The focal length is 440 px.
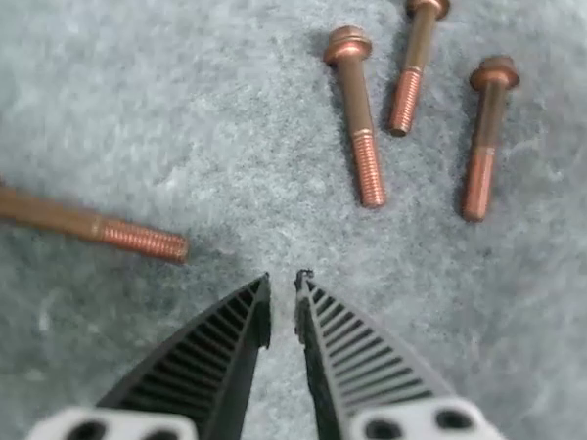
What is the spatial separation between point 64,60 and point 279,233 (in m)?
0.101

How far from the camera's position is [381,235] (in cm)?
16.8

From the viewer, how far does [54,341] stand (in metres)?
0.140

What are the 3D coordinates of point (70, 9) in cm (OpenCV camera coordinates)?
(-8.4, -8.0, 16.8)

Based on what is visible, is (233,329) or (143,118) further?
(143,118)

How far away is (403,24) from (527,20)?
0.065 metres

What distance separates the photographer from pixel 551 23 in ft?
0.694

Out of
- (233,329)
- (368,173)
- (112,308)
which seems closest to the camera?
(233,329)

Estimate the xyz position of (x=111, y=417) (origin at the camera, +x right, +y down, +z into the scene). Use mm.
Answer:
(-31, 33, 75)

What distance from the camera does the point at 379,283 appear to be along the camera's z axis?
163mm

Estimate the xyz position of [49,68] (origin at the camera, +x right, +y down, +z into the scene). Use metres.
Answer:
(-0.088, -0.055, 0.161)

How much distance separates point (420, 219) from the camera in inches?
6.78

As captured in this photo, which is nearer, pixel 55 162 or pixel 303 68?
pixel 55 162

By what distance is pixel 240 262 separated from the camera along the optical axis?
15.6 centimetres

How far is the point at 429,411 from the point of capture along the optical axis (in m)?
0.075

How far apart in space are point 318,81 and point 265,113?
27mm

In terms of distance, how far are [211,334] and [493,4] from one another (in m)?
0.201

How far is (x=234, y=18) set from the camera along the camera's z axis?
0.180 meters

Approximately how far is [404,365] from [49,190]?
0.419 ft

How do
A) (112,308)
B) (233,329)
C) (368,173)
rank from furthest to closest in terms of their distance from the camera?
1. (368,173)
2. (112,308)
3. (233,329)

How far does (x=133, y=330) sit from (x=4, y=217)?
55 millimetres

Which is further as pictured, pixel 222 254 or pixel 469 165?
pixel 469 165

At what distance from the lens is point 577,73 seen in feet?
0.676
